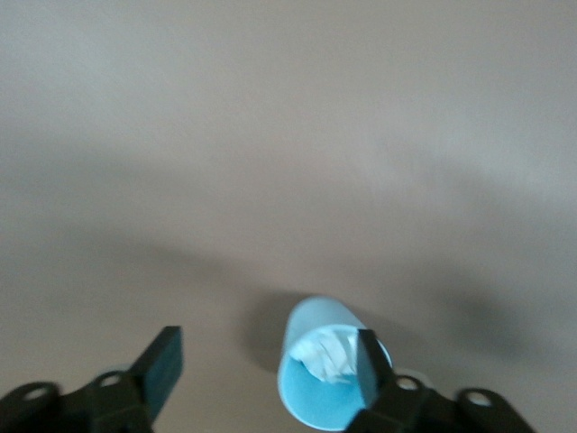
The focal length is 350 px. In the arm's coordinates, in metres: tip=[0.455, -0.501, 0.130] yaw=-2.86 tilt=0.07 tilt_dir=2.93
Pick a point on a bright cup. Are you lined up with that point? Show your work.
Bright cup: at (327, 406)
Where the gripper would land: (269, 273)
Error right in the image ≈ 0.038 m
Error up in the image ≈ -0.075 m
Image right, in the arm's axes = (cos(yaw), sin(yaw)) = (cos(-2.86), sin(-2.86)) = (-0.961, -0.278)
Image up, in the arm's axes = (-sin(yaw), cos(yaw)) = (0.278, -0.961)
Move = error right × image right + error up × image up = 0.038 × (-0.961, -0.278) + (-0.075) × (0.278, -0.961) = (-0.057, 0.062) m
New position = tip + move = (0.455, -0.501) + (-0.057, 0.062) = (0.398, -0.439) m
Distance to move = √((-0.057)² + 0.062²) = 0.084 m
Lined up (within 0.02 m)? 0.084 ≥ 0.02, so no
